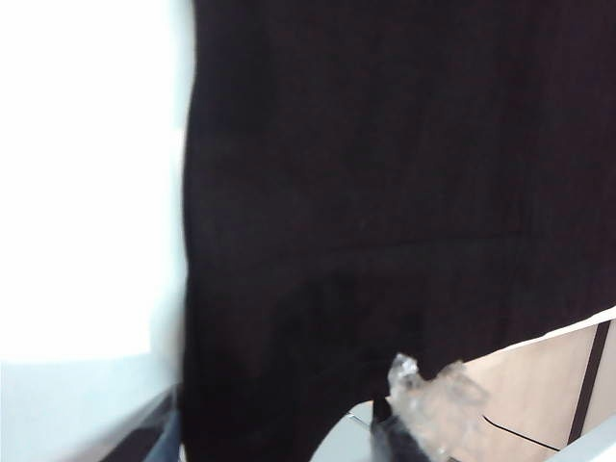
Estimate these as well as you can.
Does point <284, 250> or point <105, 148> sit farther from the camera? Answer: point <284, 250>
Estimate the true distance between point <122, 218> and point <5, 95>. Answer in cm. Digits only. Answer: 2.8
Tell me how far into the scene point <122, 218> sits, measured from the camera. Answer in cm. Digits only. Answer: 8.8
how far away is point <157, 69> from the camera in this shot
Answer in cm. Digits only. Answer: 8.5
